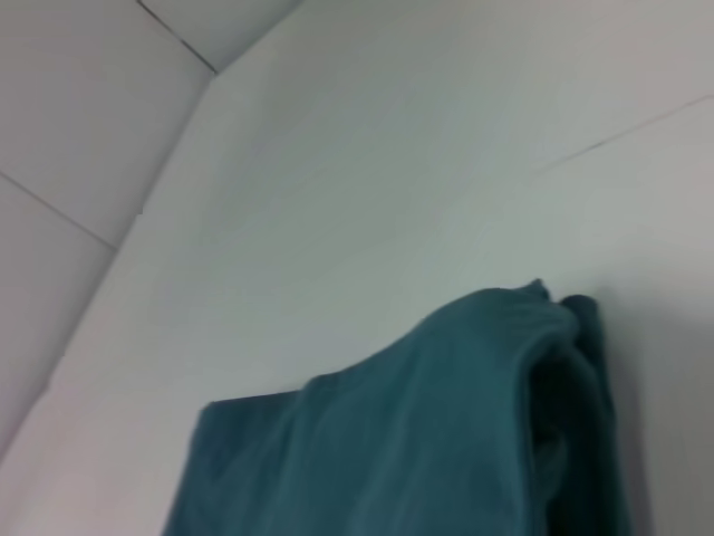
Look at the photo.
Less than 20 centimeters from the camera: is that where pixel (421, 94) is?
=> no
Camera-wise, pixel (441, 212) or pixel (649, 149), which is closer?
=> Closer: pixel (649, 149)
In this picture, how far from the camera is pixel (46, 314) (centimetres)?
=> Somewhere near 87.0 centimeters.
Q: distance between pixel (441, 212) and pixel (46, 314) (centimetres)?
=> 64.6 centimeters or so.
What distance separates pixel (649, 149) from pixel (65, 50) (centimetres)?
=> 89.5 centimeters or so.
